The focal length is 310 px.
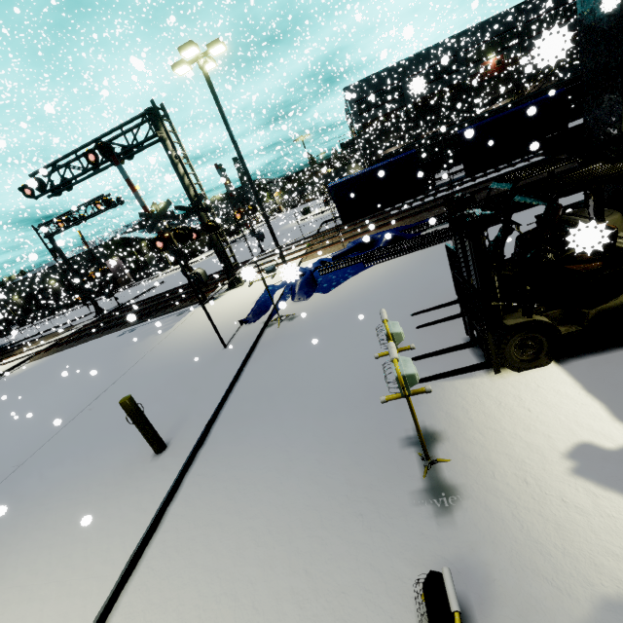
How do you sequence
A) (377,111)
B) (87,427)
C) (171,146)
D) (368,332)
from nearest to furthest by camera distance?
(368,332) < (87,427) < (171,146) < (377,111)

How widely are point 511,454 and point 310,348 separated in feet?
14.9

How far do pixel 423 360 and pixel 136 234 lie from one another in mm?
59740

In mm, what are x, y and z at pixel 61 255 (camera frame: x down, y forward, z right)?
(-4975, 27688, -22193)

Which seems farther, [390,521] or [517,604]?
[390,521]

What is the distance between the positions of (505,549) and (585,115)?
7.26 m

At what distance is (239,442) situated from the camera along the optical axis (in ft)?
16.9

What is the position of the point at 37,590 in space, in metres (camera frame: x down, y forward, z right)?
(3.40, 3.80, -3.34)

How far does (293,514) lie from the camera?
3.61 m

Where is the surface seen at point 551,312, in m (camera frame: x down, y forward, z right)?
(0.02, 4.14, 3.19)

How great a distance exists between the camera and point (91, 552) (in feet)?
13.2

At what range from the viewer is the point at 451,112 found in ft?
155

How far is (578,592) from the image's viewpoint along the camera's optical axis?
2229 mm

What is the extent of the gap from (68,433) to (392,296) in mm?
8823

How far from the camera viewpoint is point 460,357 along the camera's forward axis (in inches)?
197

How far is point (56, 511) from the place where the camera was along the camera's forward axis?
5.04 metres

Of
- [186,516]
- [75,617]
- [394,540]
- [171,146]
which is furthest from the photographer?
[171,146]

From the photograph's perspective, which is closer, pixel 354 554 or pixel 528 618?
pixel 528 618

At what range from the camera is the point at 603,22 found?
191 inches

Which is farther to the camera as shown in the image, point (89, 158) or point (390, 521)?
point (89, 158)

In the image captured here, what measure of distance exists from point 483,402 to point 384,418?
4.24 ft

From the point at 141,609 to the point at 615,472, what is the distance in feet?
15.9

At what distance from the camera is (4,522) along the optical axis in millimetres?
5316
